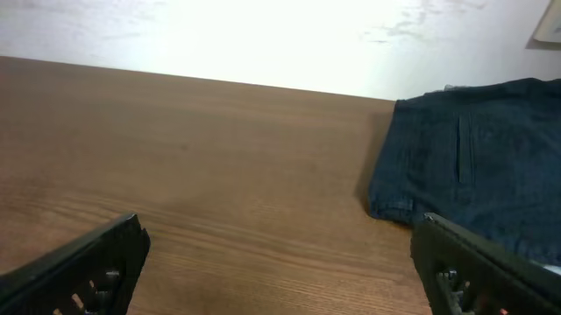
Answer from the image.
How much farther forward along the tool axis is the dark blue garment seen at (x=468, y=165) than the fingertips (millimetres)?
Roughly 199 mm
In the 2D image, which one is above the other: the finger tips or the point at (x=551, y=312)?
The finger tips
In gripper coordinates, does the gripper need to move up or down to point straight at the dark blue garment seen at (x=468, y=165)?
Down
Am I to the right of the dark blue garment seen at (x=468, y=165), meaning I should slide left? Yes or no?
No
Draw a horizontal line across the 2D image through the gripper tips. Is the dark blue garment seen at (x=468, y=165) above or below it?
Above
